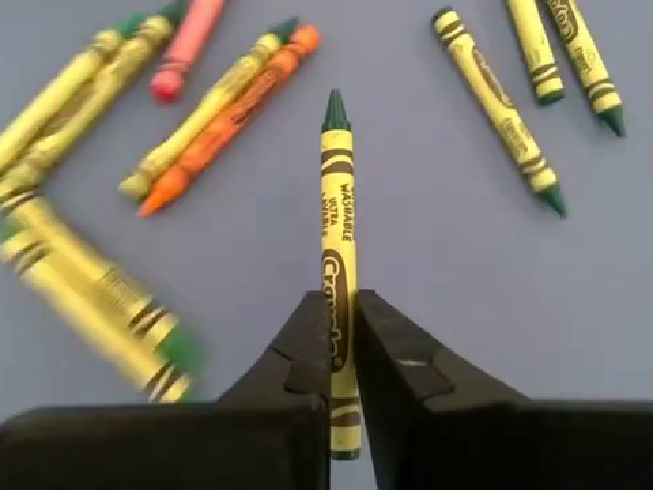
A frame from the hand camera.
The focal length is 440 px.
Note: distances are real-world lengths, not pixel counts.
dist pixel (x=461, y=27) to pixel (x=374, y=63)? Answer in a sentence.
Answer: My estimate is 36 mm.
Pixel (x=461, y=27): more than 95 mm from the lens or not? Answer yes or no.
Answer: Yes
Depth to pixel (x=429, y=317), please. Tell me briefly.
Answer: Looks like 160 mm.
